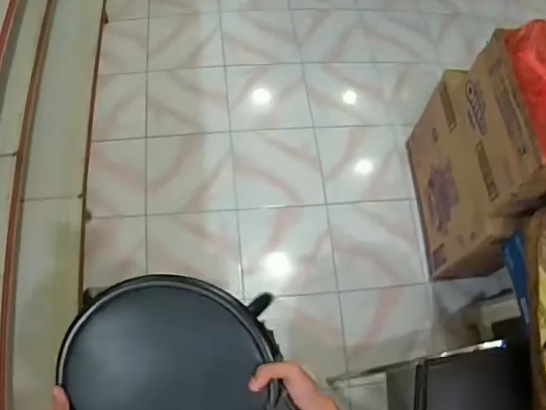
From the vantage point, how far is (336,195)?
1602 millimetres

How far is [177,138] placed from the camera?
167.5cm

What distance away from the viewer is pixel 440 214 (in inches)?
57.90

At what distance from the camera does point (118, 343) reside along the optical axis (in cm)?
57.9

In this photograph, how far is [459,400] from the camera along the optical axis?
3.324 feet

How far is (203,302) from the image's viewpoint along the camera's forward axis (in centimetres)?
59.7

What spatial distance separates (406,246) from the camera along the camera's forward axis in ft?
5.090
